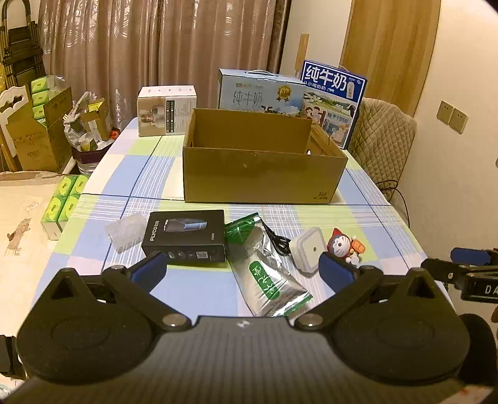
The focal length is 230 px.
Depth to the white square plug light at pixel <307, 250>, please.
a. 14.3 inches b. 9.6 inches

a

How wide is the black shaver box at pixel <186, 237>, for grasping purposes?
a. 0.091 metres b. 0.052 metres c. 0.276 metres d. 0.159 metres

a

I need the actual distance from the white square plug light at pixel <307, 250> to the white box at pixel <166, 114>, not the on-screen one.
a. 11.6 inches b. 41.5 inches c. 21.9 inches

c

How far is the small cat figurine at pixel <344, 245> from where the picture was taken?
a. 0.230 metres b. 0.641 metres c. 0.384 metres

c

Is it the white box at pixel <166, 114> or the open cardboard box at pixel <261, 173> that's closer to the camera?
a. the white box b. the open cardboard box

b

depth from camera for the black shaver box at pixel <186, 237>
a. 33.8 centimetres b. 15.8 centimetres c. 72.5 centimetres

a

